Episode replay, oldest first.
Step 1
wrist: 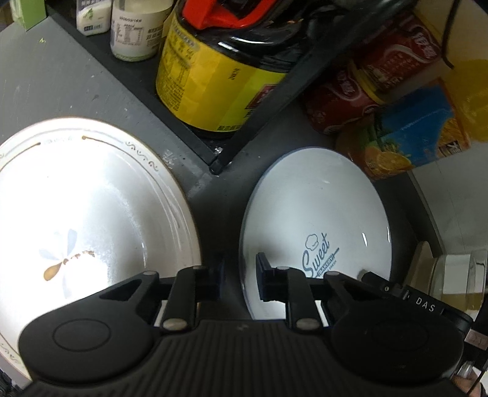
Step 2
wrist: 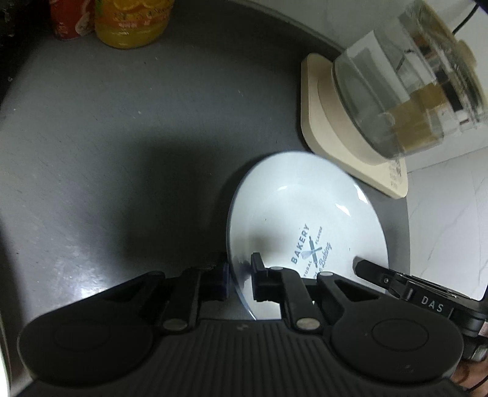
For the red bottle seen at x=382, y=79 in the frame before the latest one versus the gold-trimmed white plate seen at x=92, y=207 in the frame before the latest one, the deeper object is the red bottle.
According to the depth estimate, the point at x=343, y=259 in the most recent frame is 207 mm from the camera.
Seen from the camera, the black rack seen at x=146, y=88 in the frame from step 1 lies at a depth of 164 mm.
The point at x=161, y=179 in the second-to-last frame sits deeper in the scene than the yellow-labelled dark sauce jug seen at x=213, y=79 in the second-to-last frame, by 28 mm.
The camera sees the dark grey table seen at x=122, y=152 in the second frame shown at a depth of 156 mm.
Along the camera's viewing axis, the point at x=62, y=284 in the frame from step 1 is 122 mm out.
